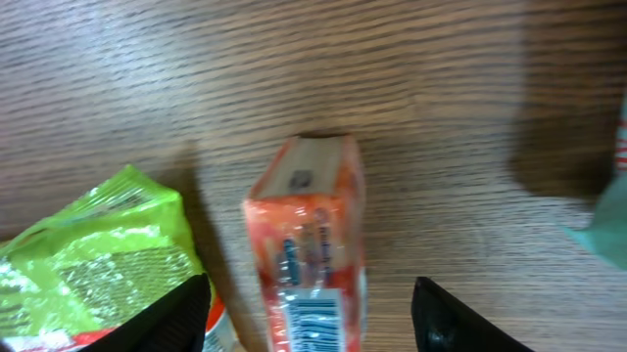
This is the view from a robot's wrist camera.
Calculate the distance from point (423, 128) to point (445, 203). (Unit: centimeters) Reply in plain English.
As the crow flies, point (423, 128) to point (445, 203) is 3.3cm.
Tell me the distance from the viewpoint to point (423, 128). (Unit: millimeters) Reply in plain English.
In this image, the depth of point (423, 128) is roughly 115mm.
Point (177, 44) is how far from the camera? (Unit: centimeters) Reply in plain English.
From where the picture was taken, point (177, 44) is about 11.4cm away.
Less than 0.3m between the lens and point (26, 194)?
yep
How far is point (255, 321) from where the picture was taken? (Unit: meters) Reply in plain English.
From the viewpoint of this photo, point (255, 321) is 0.166m away.
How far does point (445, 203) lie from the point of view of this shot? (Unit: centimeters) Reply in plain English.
Seen from the camera, point (445, 203) lies at a depth of 12.6cm.
